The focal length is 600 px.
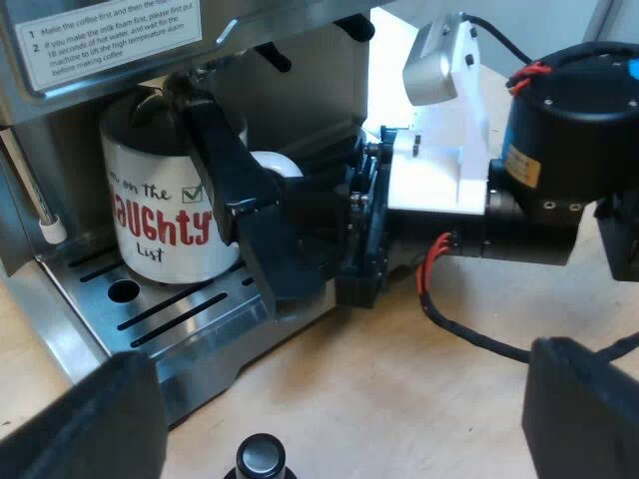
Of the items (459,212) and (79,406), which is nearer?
(79,406)

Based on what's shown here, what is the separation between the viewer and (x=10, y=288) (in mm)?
381

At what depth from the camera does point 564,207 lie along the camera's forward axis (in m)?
0.298

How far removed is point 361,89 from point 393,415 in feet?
0.890

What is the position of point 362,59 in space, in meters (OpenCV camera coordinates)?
(0.028, -0.157, 0.489)

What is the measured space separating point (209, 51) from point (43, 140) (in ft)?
0.449

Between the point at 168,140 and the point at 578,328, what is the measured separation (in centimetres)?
33.2

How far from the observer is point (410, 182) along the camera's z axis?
1.048 ft

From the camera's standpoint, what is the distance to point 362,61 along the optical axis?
0.491 meters

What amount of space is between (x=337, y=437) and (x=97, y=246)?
199mm

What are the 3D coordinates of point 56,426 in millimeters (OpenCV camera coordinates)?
(-39, 25, 87)

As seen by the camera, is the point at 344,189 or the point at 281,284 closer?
the point at 281,284

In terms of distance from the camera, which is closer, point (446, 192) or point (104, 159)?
point (446, 192)

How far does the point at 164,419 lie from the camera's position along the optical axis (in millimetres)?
123

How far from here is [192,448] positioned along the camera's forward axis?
37.0cm

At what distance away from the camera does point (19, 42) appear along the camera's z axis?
0.198 m

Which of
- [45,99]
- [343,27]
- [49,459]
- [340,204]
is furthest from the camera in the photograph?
[343,27]

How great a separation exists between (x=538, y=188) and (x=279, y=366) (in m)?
0.212

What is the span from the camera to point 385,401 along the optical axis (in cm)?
40.6

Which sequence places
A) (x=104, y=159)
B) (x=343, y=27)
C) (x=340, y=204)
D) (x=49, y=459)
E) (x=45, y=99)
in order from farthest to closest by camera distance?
(x=343, y=27) → (x=104, y=159) → (x=340, y=204) → (x=45, y=99) → (x=49, y=459)

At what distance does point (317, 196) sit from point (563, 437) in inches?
9.12

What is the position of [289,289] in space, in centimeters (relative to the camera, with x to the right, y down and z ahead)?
(-1.4, 1.3, 21.5)

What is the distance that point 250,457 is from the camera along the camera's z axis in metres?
0.301
